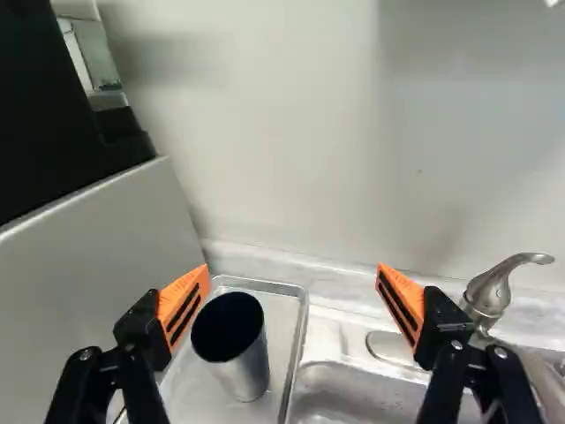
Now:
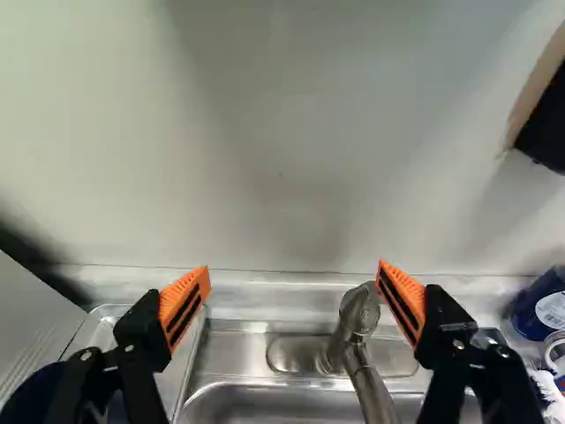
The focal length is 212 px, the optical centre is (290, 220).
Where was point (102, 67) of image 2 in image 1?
[319, 85]
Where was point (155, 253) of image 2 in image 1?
[278, 235]
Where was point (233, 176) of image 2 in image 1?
[378, 169]
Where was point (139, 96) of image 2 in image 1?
[334, 106]
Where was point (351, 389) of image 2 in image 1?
hidden
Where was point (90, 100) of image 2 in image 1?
[298, 107]
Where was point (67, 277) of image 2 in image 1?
[204, 248]
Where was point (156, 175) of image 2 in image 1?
[316, 165]
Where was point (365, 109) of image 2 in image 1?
[508, 122]
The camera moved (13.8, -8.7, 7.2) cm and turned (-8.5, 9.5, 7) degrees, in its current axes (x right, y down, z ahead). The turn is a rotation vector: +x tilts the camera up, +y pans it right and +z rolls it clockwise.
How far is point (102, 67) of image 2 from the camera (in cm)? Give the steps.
Same point in image 1: (319, 85)
Lens distortion: too large to triangulate
Depth by eye ≈ 18.5 cm
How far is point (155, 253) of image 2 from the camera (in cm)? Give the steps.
Same point in image 1: (278, 235)
Lens distortion: small
With the camera's turn undone = (278, 235) rotated by (8.5, -9.5, -7) degrees = (242, 207)
Shift in x = 242 − 155 = 87 px
Pixels from centre = 242 − 290 = -48 px
Depth = (focal length × move right − pixels from centre × move ahead) / shift = (212 × 13.8 − (-48) × 7.2) / 87 = (2925.6 − (-345.6)) / 87 = 3271.2 / 87 = 37.6 cm
